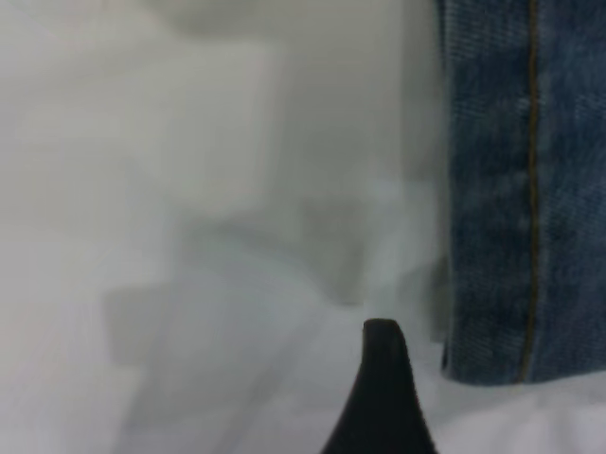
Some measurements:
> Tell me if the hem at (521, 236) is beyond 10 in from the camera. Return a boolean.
False
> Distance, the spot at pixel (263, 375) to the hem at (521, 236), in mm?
71 mm.
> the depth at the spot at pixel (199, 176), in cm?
12.6 cm.
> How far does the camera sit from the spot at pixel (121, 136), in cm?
12.2 cm.
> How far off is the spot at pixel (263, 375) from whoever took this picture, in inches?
5.8 in.
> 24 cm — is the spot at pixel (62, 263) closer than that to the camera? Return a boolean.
True
